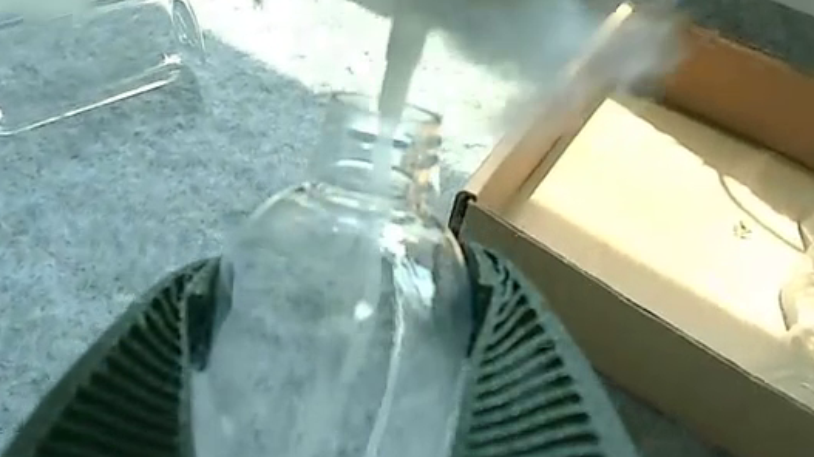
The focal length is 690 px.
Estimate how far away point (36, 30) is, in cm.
33.2
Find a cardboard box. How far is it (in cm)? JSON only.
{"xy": [647, 213], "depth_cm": 27.4}
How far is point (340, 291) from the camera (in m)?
0.11
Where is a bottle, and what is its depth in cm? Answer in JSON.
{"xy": [329, 383], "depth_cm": 10.9}
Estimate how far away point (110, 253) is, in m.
0.24
